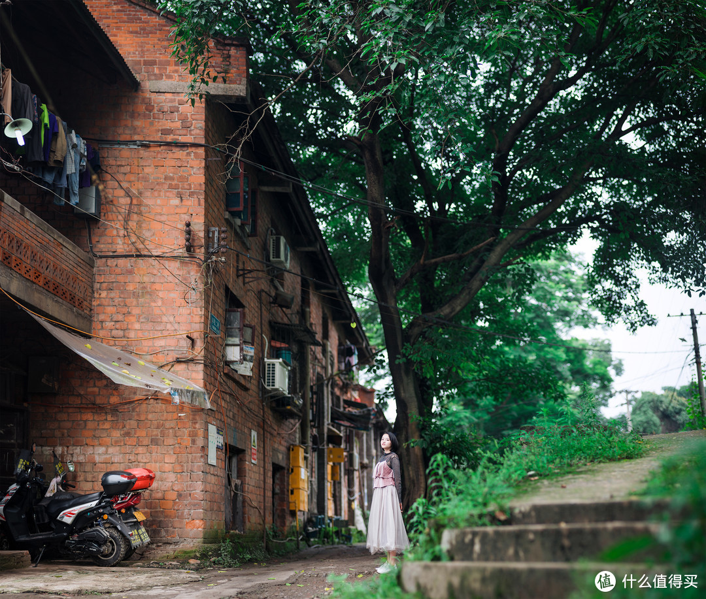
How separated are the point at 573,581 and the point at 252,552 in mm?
9435

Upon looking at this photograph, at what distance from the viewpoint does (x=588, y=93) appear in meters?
14.0

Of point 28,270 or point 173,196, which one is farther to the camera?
point 173,196

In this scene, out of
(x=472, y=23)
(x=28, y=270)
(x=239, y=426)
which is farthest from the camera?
(x=239, y=426)

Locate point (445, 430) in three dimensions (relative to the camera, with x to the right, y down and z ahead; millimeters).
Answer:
(1755, 2493, 13102)

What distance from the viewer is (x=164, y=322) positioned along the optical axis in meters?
10.1

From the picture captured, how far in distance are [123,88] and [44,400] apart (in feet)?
16.0

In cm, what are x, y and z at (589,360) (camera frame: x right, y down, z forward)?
(1076, 277, 3145)

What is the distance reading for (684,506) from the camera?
2863 mm

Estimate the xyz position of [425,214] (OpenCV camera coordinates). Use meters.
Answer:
(1.57, -1.83, 14.88)

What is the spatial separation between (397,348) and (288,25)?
22.0 feet

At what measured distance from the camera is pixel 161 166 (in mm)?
10578

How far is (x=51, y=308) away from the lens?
880 cm

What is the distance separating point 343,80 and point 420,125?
2467 millimetres

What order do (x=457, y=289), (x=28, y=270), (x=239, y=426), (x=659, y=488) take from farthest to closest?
(x=457, y=289) → (x=239, y=426) → (x=28, y=270) → (x=659, y=488)

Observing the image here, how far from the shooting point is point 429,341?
531 inches

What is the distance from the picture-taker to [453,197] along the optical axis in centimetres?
1566

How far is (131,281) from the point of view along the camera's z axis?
10.2 metres

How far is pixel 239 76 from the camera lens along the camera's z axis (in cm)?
1106

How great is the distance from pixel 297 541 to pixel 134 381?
8538 millimetres

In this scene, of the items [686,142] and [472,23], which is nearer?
[472,23]

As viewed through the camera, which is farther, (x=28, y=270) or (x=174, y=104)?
(x=174, y=104)

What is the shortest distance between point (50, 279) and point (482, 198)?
406 inches
